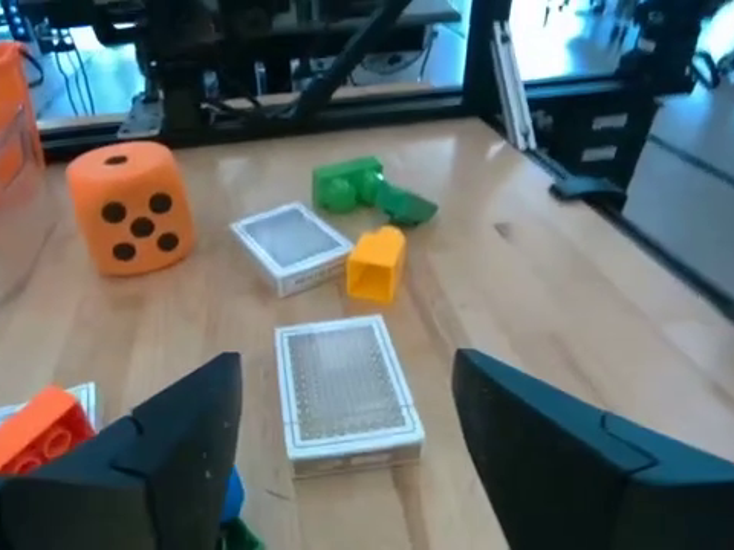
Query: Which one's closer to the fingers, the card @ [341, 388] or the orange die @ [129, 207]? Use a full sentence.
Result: Relative to the fingertips, the closer of the card @ [341, 388] and the orange die @ [129, 207] is the card.
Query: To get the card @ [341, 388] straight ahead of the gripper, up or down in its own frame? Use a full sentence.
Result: For pointing at the card @ [341, 388], the required vertical shift in the tool frame is down.
